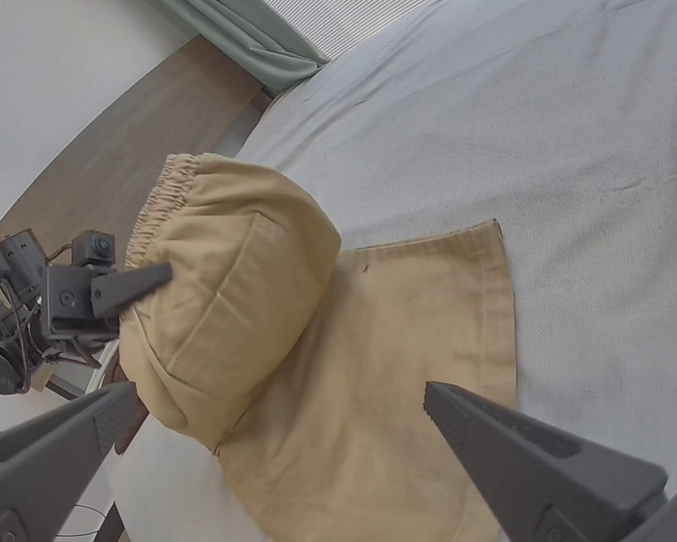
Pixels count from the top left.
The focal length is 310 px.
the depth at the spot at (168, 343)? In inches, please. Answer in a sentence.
The spot at (168, 343) is at a depth of 6.5 inches.
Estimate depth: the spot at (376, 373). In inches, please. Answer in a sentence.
In camera coordinates, the spot at (376, 373) has a depth of 9.8 inches.
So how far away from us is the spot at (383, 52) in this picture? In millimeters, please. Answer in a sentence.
Along the camera's viewing axis, the spot at (383, 52) is 722 millimeters out.
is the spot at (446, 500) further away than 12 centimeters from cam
Yes.
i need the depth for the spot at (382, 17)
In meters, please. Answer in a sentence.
The spot at (382, 17) appears at a camera distance of 1.005 meters.
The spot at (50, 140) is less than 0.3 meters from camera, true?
No.
